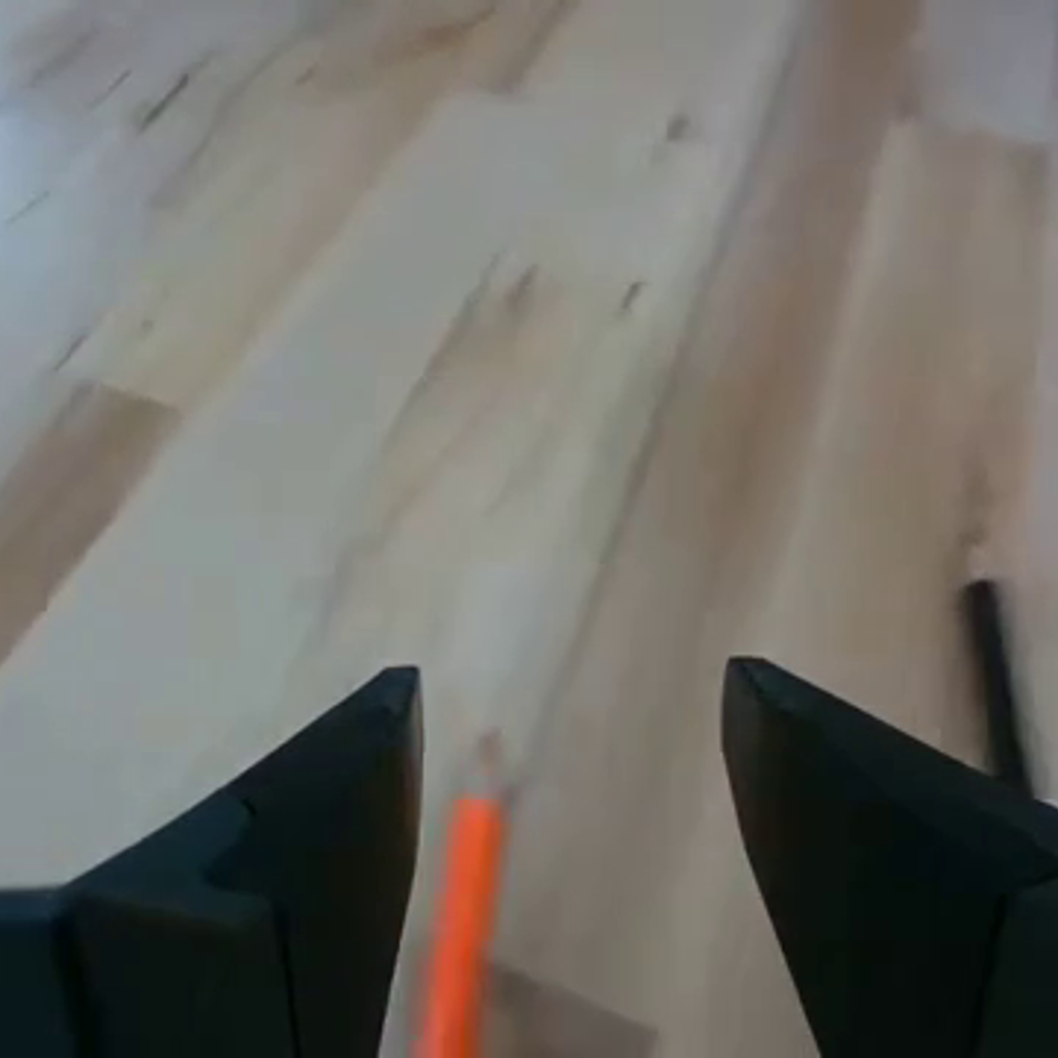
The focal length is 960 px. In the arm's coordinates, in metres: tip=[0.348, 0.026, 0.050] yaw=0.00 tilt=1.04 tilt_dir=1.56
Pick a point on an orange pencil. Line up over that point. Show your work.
Orange pencil: pixel (474, 856)
Spot straight below the gripper: (539, 884)
Error right in the image ≈ -0.011 m
Error up in the image ≈ 0.004 m
Image right, in the arm's axes = (cos(yaw), sin(yaw)) = (cos(0.00), sin(0.00)) = (1.000, 0.000)
Image up, in the arm's axes = (-sin(yaw), cos(yaw)) = (0.000, 1.000)
Move = error right · image right + error up · image up = -0.011 · (1.000, 0.000) + 0.004 · (0.000, 1.000) = (-0.011, 0.004) m
Goal = tip + move = (0.348, 0.026) + (-0.011, 0.004) = (0.337, 0.030) m
Length of the move = √((-0.011)² + 0.004²) = 0.012 m
Lined up already (within 0.02 m)? 0.012 < 0.02, so yes
